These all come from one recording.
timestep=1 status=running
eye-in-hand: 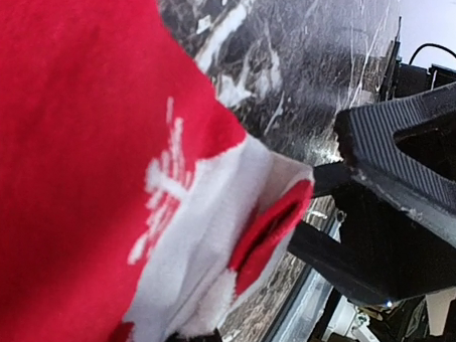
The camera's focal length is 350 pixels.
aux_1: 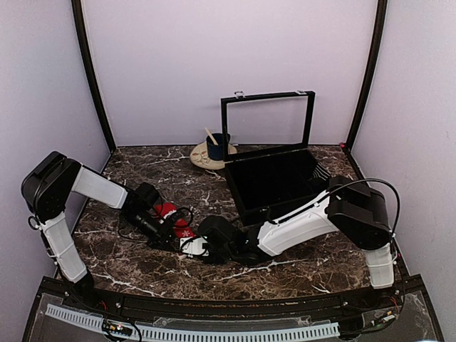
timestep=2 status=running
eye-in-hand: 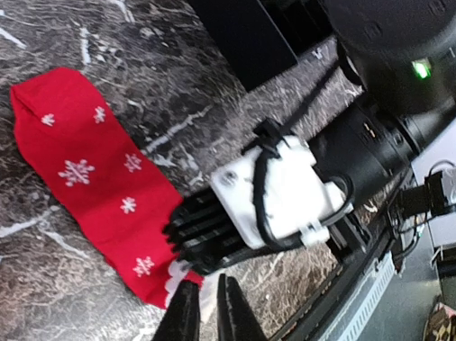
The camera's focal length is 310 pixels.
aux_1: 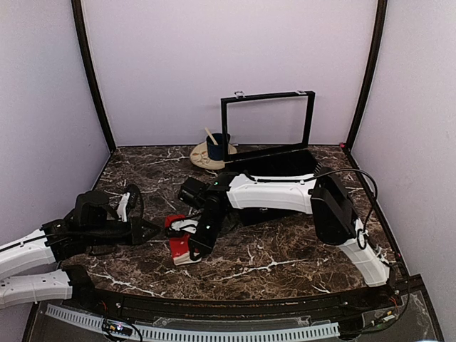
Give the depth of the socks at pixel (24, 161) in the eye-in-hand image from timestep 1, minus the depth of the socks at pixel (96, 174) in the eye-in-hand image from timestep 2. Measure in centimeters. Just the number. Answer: -17.0
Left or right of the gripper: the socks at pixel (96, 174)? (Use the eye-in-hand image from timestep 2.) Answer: left
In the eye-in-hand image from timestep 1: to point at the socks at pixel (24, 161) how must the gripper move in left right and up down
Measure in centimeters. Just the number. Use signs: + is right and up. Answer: [-2.3, 6.6]
